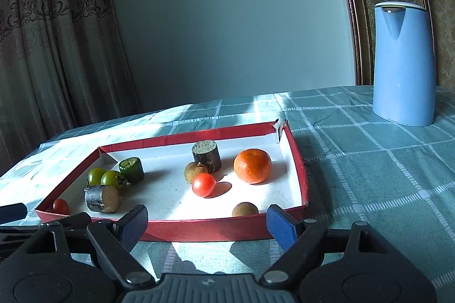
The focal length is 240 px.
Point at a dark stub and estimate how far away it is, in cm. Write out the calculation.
Pixel: (206, 156)
Edge pixels: (194, 160), (219, 154)
Size in pixels = sqrt((219 - 194)^2 + (160 - 154)^2) = 26 px
Real size ≈ 3.3 cm
Distance = focal length * real size / size in pixels = 240 * 3.3 / 26 = 30.5 cm
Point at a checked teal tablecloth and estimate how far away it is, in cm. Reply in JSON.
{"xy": [383, 178], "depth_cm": 21.8}
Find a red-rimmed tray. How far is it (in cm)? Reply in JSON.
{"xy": [210, 230], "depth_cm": 19.2}
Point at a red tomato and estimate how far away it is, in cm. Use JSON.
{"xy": [203, 185], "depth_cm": 25.9}
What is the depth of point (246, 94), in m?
1.138
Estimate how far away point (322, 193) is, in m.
0.225
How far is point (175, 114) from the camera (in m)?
0.598
